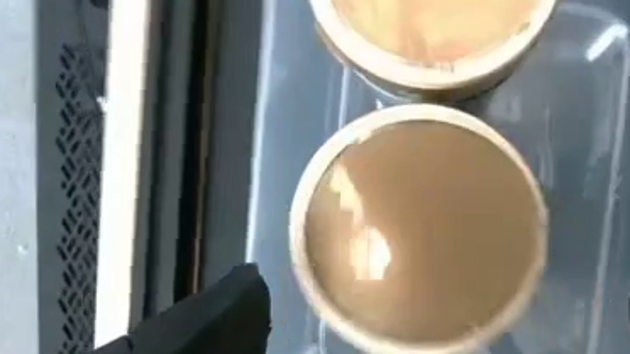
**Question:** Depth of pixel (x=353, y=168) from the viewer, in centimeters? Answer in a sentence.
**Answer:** Relative to the camera, pixel (x=353, y=168) sits at a depth of 12.1 cm.

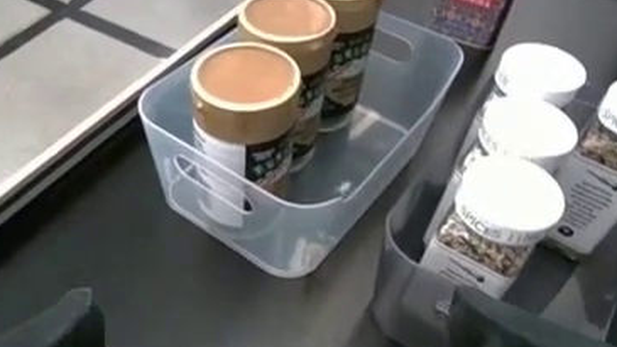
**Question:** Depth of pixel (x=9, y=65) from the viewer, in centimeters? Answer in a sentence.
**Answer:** Relative to the camera, pixel (x=9, y=65) sits at a depth of 171.1 cm.

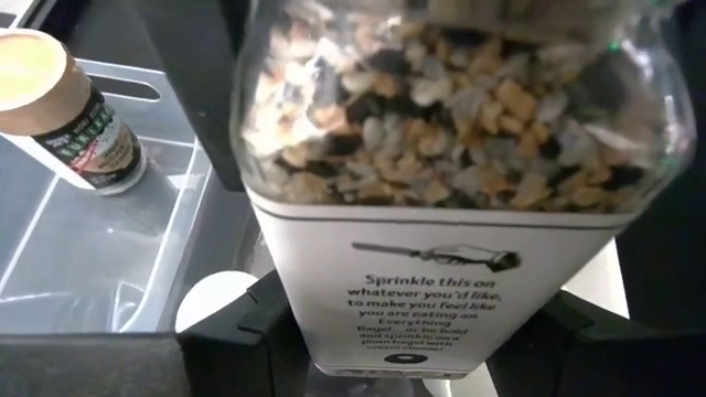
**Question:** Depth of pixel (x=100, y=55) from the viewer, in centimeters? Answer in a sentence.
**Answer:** Relative to the camera, pixel (x=100, y=55) sits at a depth of 35.6 cm.

